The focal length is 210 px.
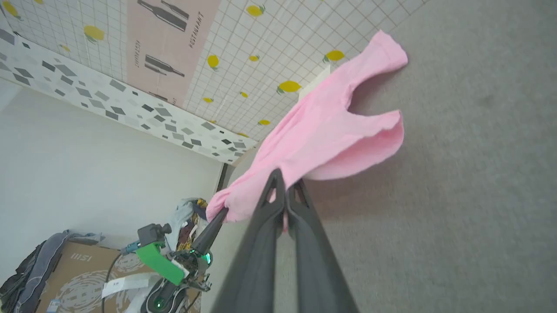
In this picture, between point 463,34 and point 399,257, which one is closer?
point 399,257

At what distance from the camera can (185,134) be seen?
1.57m

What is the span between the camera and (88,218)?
4.980 feet

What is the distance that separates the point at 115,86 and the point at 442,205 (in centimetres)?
153.8

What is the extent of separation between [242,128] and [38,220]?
4.909ft

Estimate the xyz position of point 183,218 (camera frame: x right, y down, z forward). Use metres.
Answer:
(-0.697, 0.469, 1.583)

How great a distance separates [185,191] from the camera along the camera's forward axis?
198.4cm

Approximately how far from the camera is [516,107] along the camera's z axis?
0.14 m

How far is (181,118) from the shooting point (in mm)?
1390

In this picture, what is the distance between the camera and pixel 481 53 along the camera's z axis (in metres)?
0.18

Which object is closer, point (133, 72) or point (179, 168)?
point (133, 72)

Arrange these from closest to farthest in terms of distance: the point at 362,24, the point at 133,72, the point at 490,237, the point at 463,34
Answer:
1. the point at 490,237
2. the point at 463,34
3. the point at 362,24
4. the point at 133,72

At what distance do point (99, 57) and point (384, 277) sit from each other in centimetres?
141.8

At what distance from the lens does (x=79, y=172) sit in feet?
5.04

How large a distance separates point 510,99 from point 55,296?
6.705ft

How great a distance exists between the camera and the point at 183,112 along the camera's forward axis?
1.34 metres

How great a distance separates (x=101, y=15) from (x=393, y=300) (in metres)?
1.25

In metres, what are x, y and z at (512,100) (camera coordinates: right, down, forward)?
(0.168, -0.039, 0.146)

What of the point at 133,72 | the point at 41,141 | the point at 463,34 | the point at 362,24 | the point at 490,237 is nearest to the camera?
the point at 490,237

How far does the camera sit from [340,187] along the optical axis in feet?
0.86

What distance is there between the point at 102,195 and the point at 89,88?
2.653 ft

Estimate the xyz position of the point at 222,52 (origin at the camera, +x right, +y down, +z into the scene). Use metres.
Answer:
(-0.239, -0.441, 0.921)
